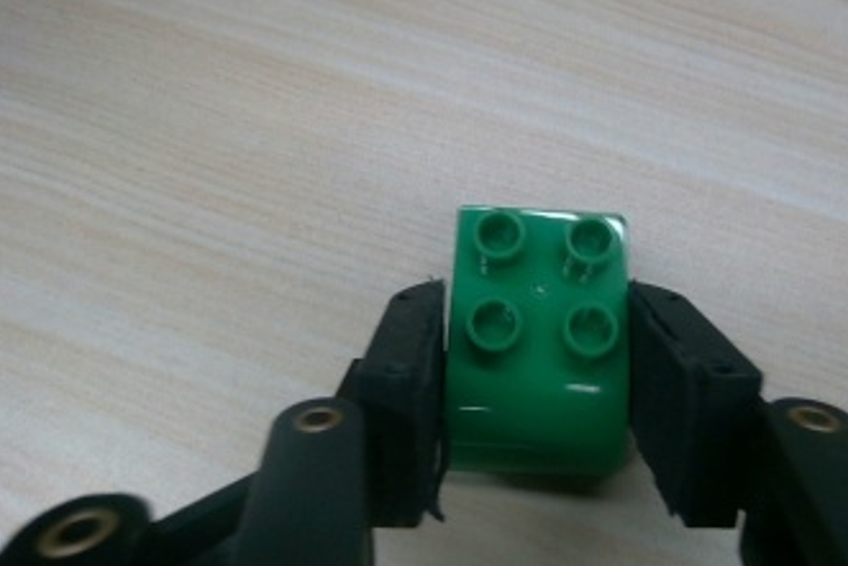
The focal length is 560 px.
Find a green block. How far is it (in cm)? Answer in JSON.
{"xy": [536, 339], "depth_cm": 8.8}
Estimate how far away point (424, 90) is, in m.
0.14
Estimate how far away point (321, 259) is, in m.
0.12
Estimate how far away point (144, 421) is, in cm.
11.0
